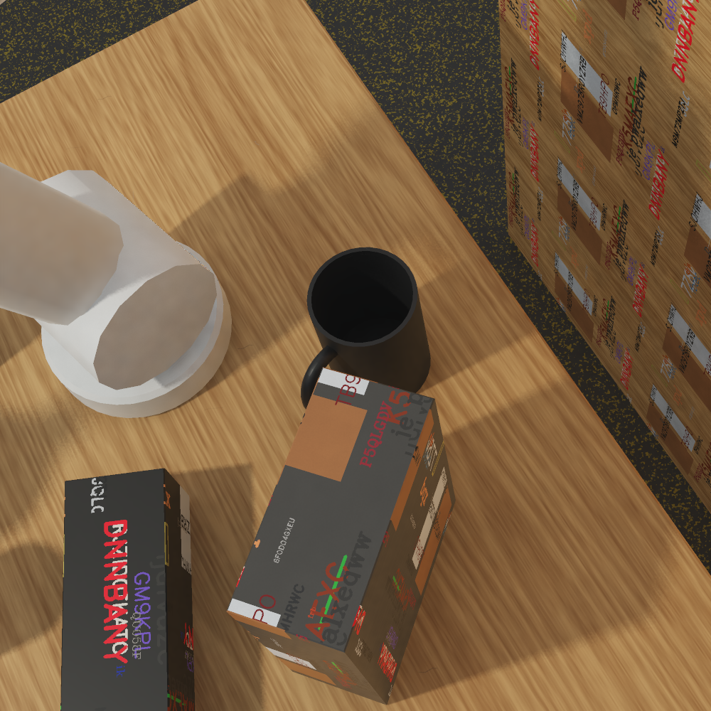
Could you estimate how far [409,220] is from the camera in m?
0.93

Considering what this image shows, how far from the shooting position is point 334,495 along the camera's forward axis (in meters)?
0.65

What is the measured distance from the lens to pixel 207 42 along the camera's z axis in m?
1.03

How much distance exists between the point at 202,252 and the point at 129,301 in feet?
0.60

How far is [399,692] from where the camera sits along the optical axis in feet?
2.58

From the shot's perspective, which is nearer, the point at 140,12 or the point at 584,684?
the point at 584,684

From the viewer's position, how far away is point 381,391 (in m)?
0.67

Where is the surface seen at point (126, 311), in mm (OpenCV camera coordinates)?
(-150, -29, 777)

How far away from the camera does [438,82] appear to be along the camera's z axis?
6.158ft

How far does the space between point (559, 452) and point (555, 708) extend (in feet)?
0.58

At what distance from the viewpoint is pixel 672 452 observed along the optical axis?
1.55 m

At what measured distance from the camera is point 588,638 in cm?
78.4

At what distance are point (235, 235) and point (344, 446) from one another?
0.34 meters

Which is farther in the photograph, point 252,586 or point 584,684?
point 584,684

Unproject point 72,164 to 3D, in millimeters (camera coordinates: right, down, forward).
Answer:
(-239, -161, 1001)

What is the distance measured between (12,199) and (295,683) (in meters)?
0.37

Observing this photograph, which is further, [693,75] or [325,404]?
[693,75]
